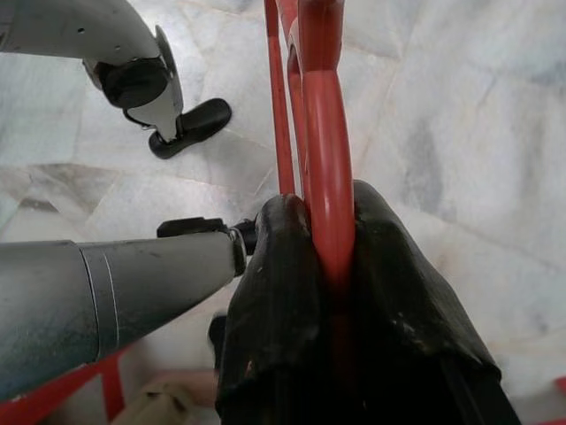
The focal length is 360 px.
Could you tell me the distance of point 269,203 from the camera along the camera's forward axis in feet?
0.274

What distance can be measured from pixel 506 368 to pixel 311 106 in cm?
82.5

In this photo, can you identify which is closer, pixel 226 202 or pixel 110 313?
pixel 110 313

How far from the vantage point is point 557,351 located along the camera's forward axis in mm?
683

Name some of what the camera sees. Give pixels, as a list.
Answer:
- red hanger (325, 115)

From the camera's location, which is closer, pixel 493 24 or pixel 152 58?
pixel 152 58

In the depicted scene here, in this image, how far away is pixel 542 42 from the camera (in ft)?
2.296

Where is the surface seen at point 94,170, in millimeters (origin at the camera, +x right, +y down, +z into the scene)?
(-411, -81, 772)

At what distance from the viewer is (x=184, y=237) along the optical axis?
34.5 cm

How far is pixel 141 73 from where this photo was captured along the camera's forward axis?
1.346ft

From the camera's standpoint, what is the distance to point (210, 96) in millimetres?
744

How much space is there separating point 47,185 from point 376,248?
2.972 feet

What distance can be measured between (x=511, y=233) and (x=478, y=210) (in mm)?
77

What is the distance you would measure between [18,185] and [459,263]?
966 mm

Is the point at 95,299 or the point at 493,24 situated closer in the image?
the point at 95,299

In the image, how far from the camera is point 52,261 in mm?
218

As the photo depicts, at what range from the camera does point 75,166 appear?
0.778 meters

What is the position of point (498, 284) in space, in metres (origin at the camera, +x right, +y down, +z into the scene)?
(0.424, 0.152, 0.698)
